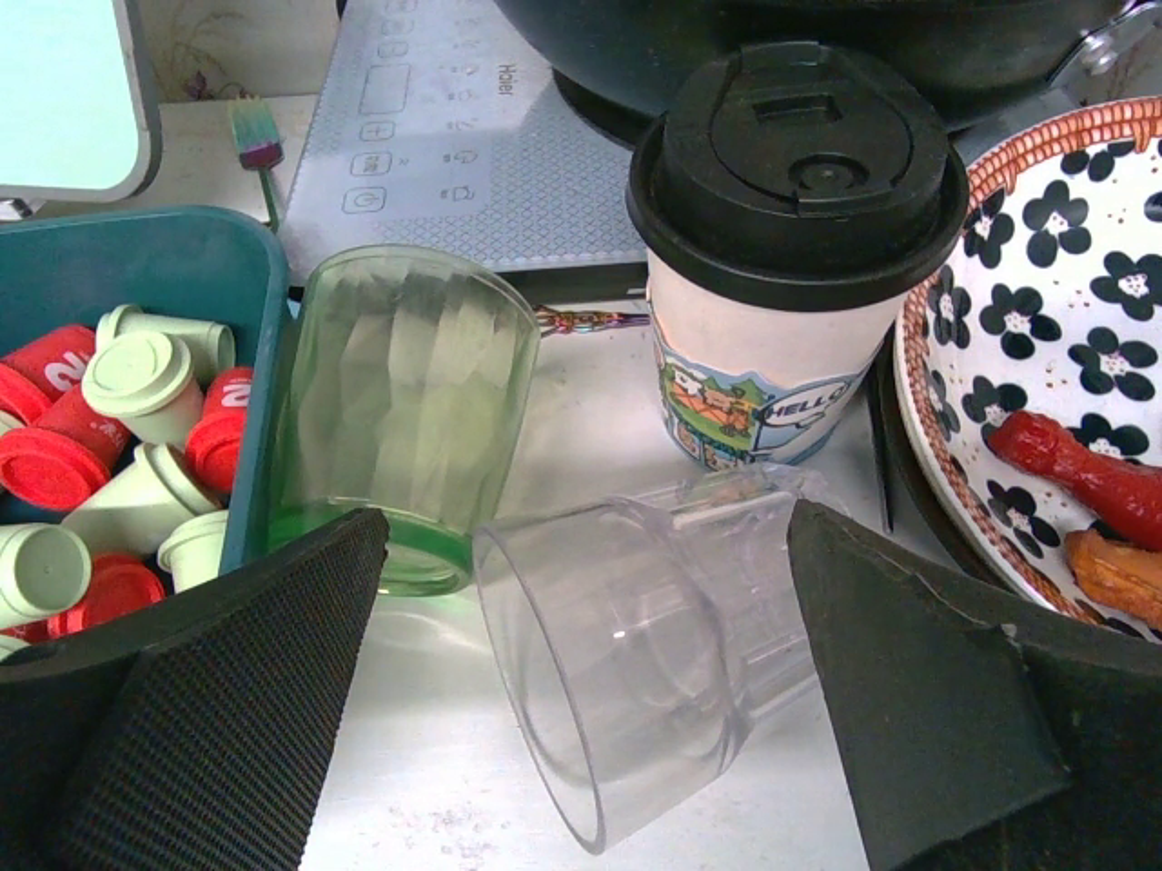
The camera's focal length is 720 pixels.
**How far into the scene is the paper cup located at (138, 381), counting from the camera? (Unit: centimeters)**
24.0 centimeters

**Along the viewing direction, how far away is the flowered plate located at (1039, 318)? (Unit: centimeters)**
24.3 centimeters

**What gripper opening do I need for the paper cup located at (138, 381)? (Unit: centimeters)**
4.1 centimeters

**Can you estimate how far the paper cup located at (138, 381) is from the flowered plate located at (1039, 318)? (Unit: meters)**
0.309 meters

